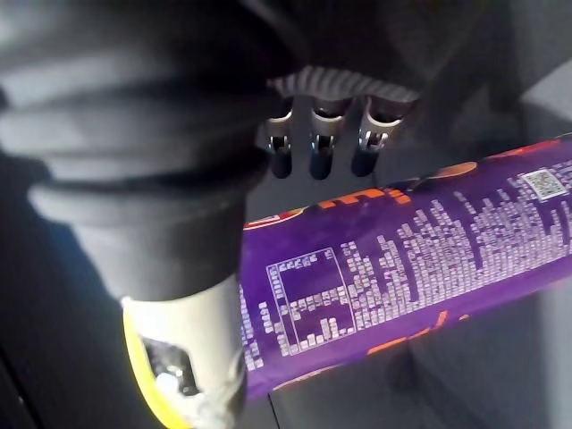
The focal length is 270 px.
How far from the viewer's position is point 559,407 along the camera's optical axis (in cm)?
18.1

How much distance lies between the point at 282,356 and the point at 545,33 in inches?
8.25

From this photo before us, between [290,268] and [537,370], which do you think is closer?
[290,268]

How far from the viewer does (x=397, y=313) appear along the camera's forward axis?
0.093 metres

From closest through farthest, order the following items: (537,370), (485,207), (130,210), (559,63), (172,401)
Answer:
1. (130,210)
2. (172,401)
3. (485,207)
4. (559,63)
5. (537,370)

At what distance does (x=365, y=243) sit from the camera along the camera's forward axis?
0.317 feet

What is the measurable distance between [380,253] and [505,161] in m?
0.077

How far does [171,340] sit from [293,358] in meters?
0.044

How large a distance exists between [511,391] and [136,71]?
32.8 cm

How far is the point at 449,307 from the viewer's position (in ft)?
0.317

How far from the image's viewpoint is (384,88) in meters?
0.076

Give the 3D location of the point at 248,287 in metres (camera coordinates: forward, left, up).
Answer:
(0.092, 0.010, -0.021)

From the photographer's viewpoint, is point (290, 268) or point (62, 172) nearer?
point (62, 172)

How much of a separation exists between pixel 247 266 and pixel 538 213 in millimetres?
108

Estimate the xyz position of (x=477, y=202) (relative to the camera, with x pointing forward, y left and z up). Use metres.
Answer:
(0.102, -0.075, 0.008)

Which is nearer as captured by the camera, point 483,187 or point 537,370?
point 483,187

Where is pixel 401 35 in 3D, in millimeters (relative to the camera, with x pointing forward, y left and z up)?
(62, -28, 43)

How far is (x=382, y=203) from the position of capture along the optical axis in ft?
0.355

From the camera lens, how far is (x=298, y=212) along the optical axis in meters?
0.113

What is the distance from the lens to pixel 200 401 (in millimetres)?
72

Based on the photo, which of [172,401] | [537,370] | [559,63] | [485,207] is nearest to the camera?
[172,401]

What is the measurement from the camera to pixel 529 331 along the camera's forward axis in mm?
191

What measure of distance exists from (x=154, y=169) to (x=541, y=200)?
130mm
